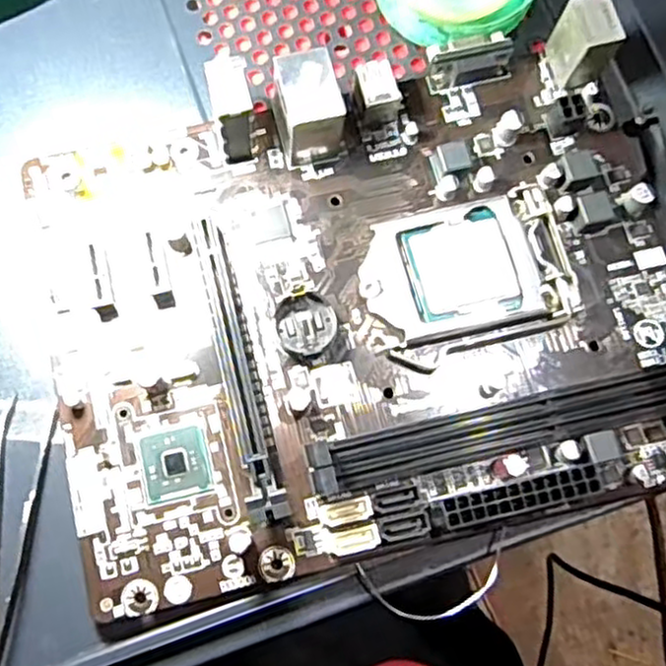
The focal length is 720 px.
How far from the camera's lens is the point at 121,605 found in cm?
22.7

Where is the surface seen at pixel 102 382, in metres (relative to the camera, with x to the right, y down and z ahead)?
(-0.080, 0.017, 0.245)

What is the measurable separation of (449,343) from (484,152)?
3.08 inches

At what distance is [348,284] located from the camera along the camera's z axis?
10.30 inches

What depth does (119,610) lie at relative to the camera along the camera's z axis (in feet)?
0.743

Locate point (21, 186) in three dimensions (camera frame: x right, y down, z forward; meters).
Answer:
(-0.116, -0.055, 0.261)

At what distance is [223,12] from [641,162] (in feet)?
0.575

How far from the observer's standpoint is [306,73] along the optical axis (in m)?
0.249

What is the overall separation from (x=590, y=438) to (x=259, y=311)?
11.9 cm

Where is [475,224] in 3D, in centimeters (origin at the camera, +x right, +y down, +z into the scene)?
(5.1, -4.0, 26.6)

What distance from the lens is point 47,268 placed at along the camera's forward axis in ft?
0.835

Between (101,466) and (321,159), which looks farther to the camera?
(321,159)

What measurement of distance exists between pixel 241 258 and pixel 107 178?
6.0 cm

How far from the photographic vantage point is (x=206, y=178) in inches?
10.57

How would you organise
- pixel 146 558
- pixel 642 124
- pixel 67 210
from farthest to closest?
pixel 642 124, pixel 67 210, pixel 146 558

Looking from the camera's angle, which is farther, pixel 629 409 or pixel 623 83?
pixel 623 83

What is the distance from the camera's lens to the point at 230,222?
0.264 meters

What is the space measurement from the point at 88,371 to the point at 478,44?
0.622 ft

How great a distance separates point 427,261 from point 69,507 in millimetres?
150

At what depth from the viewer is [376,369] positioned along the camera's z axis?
255mm

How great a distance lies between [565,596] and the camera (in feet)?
2.219

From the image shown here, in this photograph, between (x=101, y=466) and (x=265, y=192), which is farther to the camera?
(x=265, y=192)

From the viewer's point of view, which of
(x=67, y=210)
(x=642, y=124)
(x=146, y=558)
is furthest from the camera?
(x=642, y=124)
